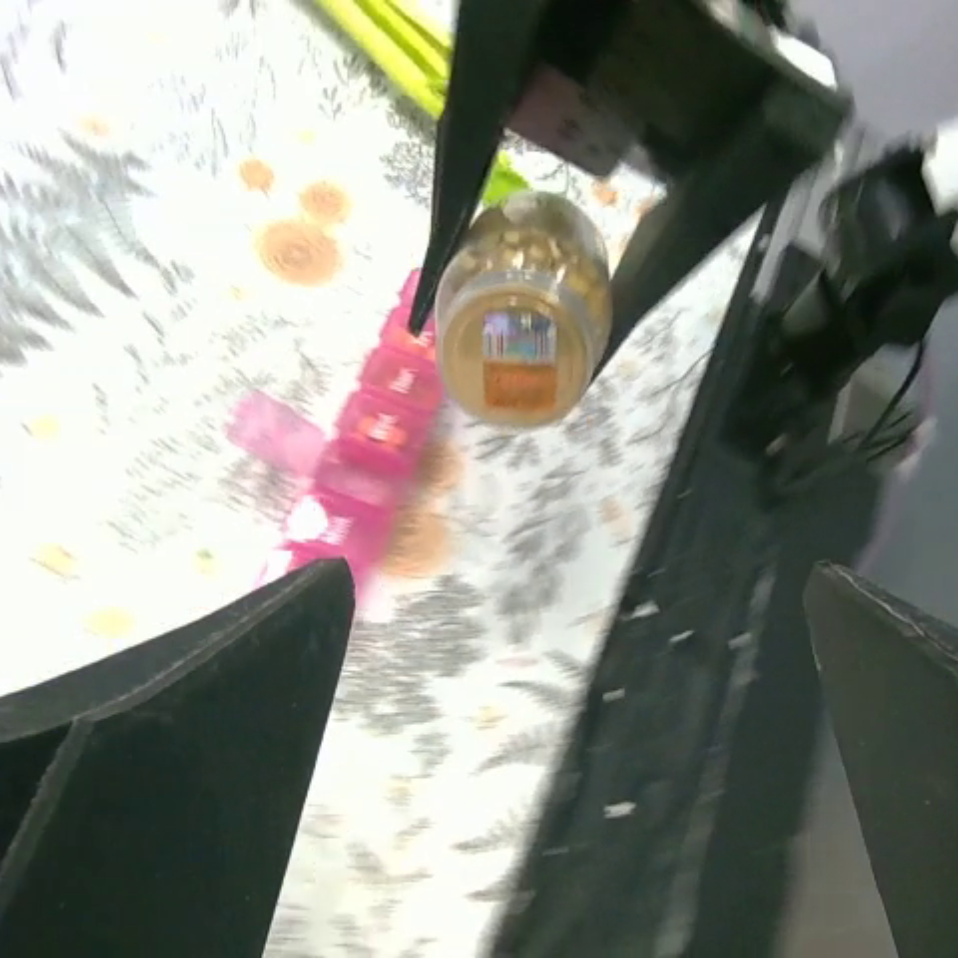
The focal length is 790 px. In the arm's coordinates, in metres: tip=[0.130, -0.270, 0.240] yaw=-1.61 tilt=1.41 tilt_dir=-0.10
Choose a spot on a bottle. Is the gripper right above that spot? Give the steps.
Bottle: pixel (525, 304)
Going straight down, the gripper lands at: (396, 772)
Offset right in the picture ≈ -0.012 m, after correcting for the viewing angle (in raw pixels, the point is right of the landing spot)
Offset up in the picture ≈ 0.074 m
Picture right, in the arm's axes = (cos(yaw), sin(yaw)) = (cos(-1.61), sin(-1.61)) = (-0.039, -0.999)
Picture up, in the arm's axes = (-sin(yaw), cos(yaw)) = (0.999, -0.039)
Move = offset right × picture right + offset up × picture up = -0.012 × (-0.039, -0.999) + 0.074 × (0.999, -0.039) = (0.074, 0.009) m
Target = tip + move = (0.130, -0.270) + (0.074, 0.009) = (0.204, -0.261) m
Distance to move = √(0.074² + 0.009²) = 0.075 m
Lined up (within 0.02 m)? 0.075 ≥ 0.02, so no
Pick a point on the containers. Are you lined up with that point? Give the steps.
Containers: pixel (370, 444)
Going straight down, the gripper lands at: (396, 772)
Offset right in the picture ≈ -0.034 m
Offset up in the picture ≈ 0.139 m
Picture right, in the arm's axes = (cos(yaw), sin(yaw)) = (cos(-1.61), sin(-1.61)) = (-0.039, -0.999)
Picture up, in the arm's axes = (-sin(yaw), cos(yaw)) = (0.999, -0.039)
Move = offset right × picture right + offset up × picture up = -0.034 × (-0.039, -0.999) + 0.139 × (0.999, -0.039) = (0.140, 0.029) m
Target = tip + move = (0.130, -0.270) + (0.140, 0.029) = (0.270, -0.241) m
Distance to move = √(0.140² + 0.029²) = 0.143 m
Lined up (within 0.02 m)? 0.143 ≥ 0.02, so no
